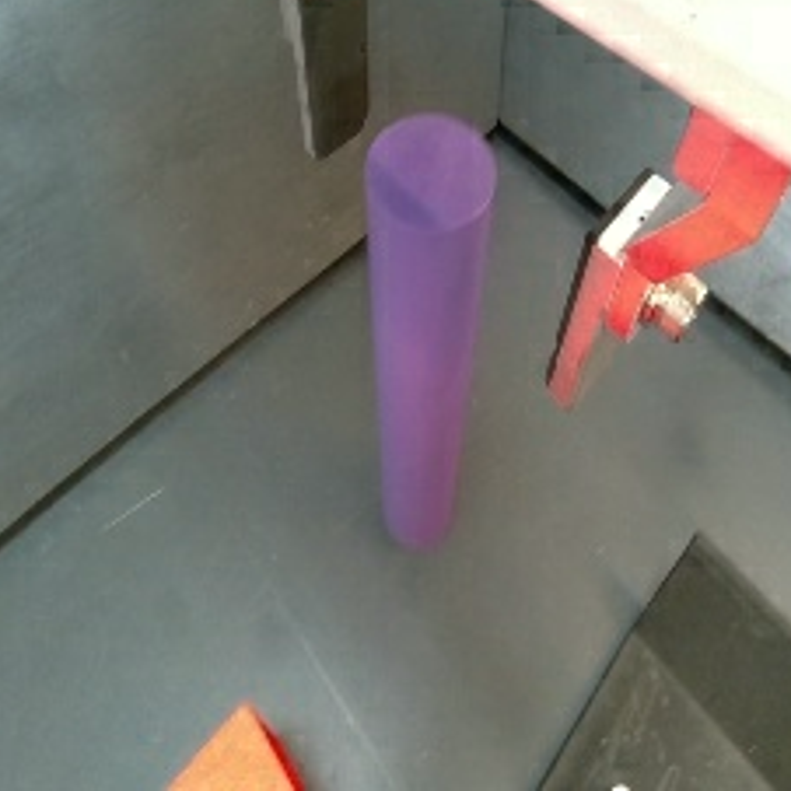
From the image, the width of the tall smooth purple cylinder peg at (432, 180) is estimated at 2.8 cm.
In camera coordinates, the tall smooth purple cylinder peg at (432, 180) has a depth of 13.2 cm.
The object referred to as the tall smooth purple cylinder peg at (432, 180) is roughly 14.6 cm long.
